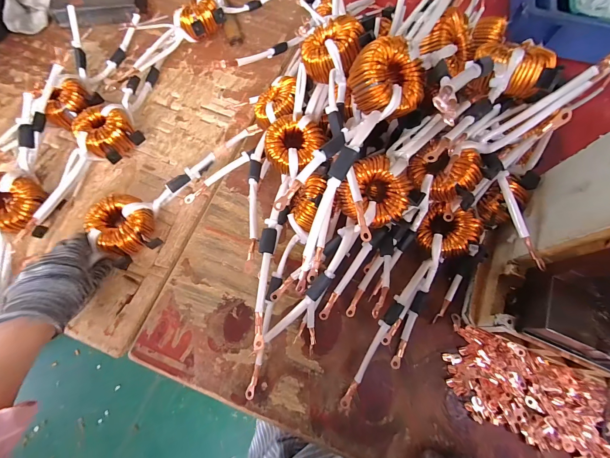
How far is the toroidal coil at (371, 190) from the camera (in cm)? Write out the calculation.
Edge pixels: (375, 154), (374, 228)
True span ≈ 8.7 cm
Span in pixels = √((375 − 374)² + (228 − 154)²) = 74 px
Focal length ≈ 280 px
Depth = focal length × true span ÷ span in pixels = 280 × 8.7 ÷ 74 = 32.9 cm
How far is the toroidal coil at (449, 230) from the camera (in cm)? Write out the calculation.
Edge pixels: (417, 229), (483, 229)
True span ≈ 8.8 cm
Span in pixels = 483 − 417 = 66 px
Depth = focal length × true span ÷ span in pixels = 280 × 8.8 ÷ 66 = 37.3 cm
